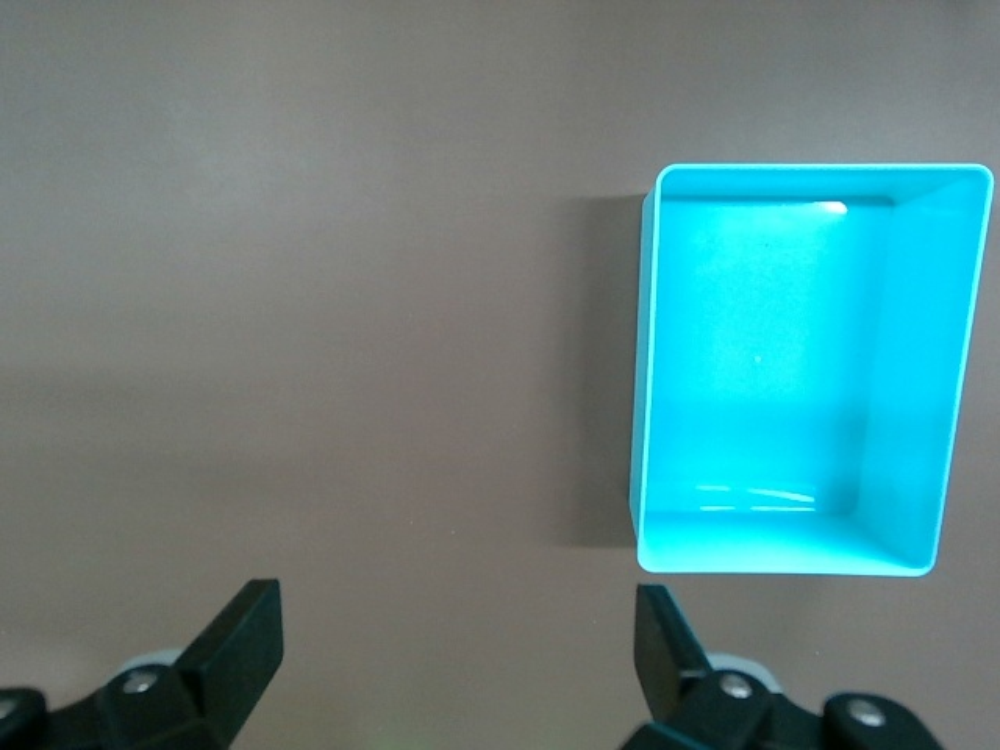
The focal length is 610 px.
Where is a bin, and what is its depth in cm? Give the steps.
Location: (644, 392)
Opposite edges: (802, 573), (818, 164)
Span in the image = sqrt((818 - 802)^2 + (573 - 164)^2) = 409 px
Physical span: about 32.1 cm
Depth = focal length * physical span / span in the image = 610 * 32.1 / 409 = 47.9 cm
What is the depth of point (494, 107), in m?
0.526
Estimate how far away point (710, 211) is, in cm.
53.6
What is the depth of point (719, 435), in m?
0.575
